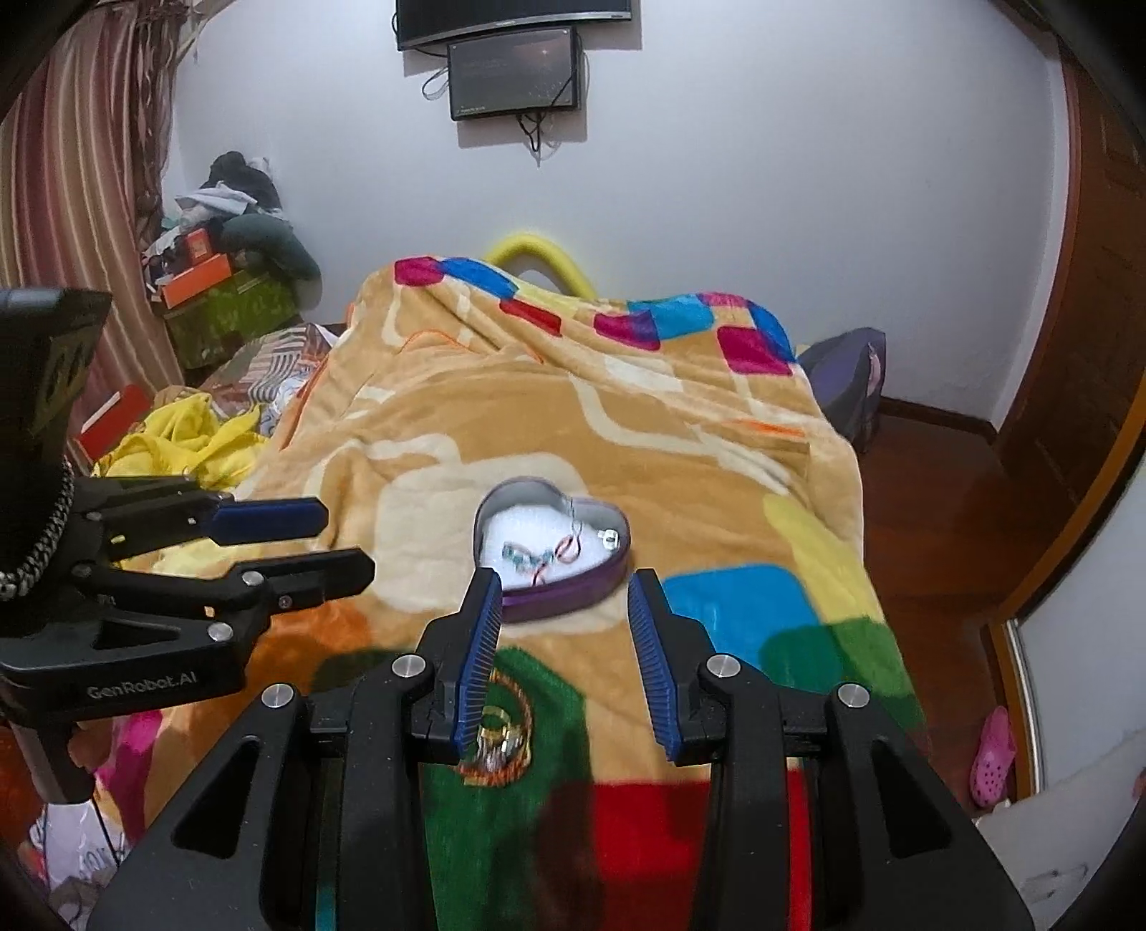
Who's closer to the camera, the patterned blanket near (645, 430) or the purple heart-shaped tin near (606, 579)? purple heart-shaped tin
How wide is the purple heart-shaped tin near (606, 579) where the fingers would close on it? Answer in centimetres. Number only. 9.6
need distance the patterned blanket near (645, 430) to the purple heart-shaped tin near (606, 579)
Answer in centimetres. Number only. 16.8
